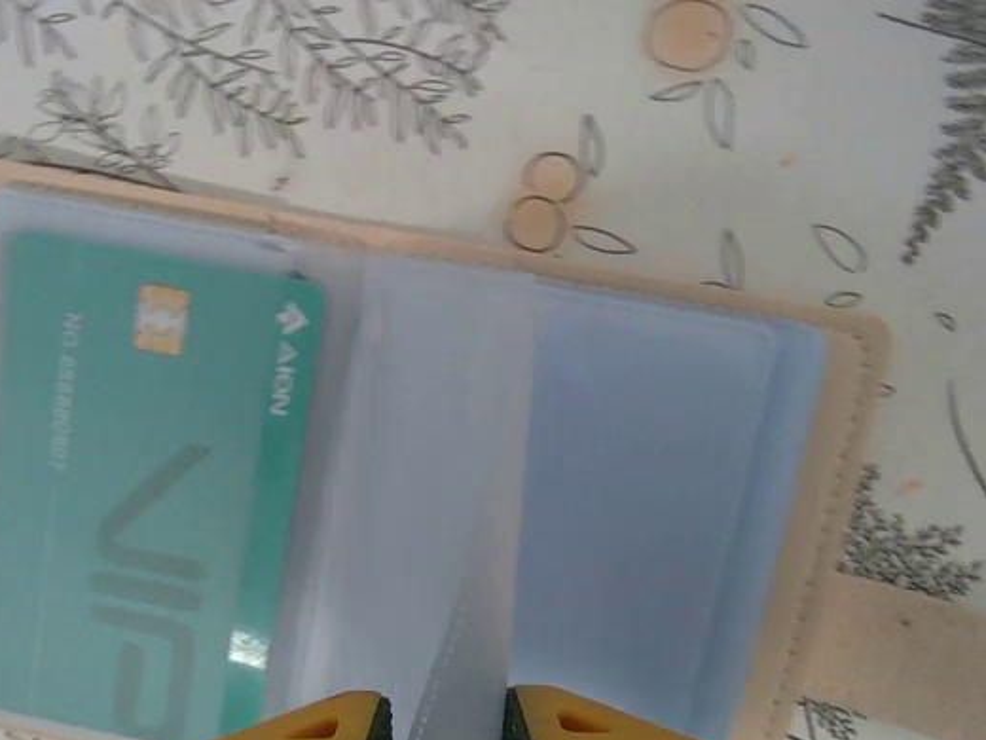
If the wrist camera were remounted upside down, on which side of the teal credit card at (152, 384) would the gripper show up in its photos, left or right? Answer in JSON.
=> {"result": "left"}
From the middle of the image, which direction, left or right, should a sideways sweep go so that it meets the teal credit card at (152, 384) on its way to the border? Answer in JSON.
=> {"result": "left"}
